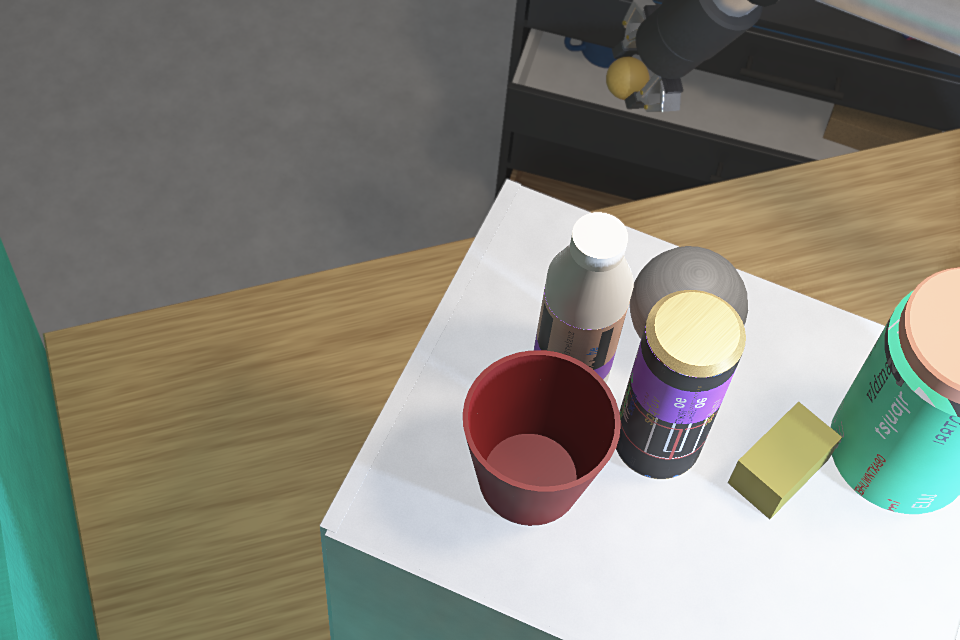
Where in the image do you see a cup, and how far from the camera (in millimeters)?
(538, 433), 868 millimeters

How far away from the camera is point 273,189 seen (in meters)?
2.544

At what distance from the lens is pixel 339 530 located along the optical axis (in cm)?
83.4

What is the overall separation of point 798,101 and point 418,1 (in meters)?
0.866

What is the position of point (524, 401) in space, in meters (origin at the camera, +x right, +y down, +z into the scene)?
(0.026, 0.047, 0.844)

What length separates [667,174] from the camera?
233.3cm

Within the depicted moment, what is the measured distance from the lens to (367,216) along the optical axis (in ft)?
8.286

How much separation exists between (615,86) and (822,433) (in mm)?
648

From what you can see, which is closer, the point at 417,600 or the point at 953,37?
the point at 417,600

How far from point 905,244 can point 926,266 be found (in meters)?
0.031

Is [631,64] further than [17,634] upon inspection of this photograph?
Yes

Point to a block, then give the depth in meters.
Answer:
(784,460), 0.839 meters

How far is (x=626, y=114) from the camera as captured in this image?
2.085 m

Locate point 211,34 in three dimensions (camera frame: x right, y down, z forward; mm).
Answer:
(-503, -534, 2719)

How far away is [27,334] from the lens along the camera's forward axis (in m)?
1.272

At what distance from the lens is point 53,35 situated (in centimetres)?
269.6

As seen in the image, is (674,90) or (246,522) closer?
(246,522)

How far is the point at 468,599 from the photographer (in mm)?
820

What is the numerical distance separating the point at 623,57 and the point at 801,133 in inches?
33.57
